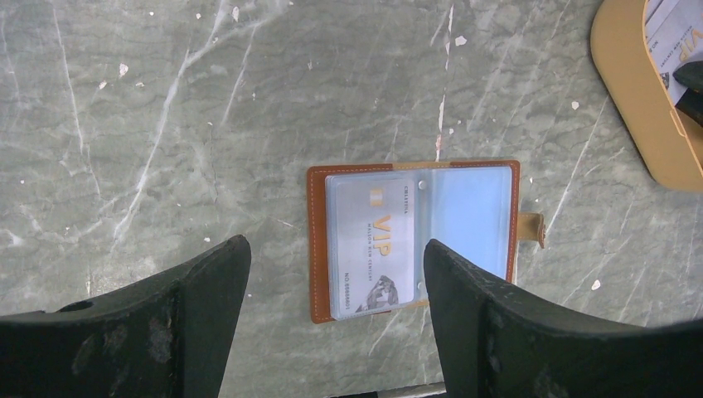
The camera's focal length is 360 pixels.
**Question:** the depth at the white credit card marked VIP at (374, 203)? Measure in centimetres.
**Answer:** 22.8 cm.

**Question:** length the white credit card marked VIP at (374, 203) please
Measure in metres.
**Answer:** That's around 0.086 m.

